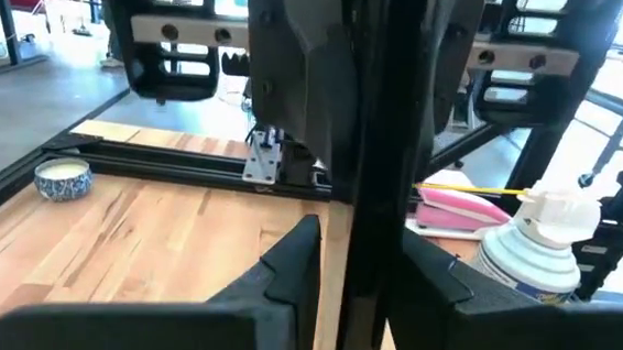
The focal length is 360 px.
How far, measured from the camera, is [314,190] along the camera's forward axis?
563 millimetres

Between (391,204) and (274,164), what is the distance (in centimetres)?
53.6

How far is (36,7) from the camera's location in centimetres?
387.3

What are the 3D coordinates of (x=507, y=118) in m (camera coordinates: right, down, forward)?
(0.081, -0.023, 0.145)

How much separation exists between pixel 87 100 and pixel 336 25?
11.086 ft

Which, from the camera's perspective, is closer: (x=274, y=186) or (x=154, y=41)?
(x=154, y=41)

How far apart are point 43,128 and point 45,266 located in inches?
100.29

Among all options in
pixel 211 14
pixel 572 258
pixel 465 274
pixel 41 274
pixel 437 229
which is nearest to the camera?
pixel 465 274

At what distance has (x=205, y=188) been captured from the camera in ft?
1.793

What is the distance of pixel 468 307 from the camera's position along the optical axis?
2.23 inches

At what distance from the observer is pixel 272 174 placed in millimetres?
572

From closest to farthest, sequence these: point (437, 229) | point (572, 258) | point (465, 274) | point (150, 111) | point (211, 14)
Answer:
1. point (465, 274)
2. point (211, 14)
3. point (572, 258)
4. point (437, 229)
5. point (150, 111)

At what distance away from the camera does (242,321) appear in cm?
3.4

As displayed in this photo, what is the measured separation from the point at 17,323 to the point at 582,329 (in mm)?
55

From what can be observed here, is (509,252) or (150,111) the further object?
(150,111)

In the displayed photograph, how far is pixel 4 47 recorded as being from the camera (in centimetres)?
338.9

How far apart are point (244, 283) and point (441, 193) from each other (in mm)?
480

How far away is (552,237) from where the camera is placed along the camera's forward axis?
23.0 cm

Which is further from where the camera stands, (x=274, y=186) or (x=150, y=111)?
(x=150, y=111)

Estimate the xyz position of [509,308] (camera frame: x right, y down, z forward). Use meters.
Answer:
(0.031, 0.021, 0.056)

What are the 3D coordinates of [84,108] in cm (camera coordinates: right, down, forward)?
(-175.1, -51.4, 274.8)

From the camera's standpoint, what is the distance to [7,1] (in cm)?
312.8

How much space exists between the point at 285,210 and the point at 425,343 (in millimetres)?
467
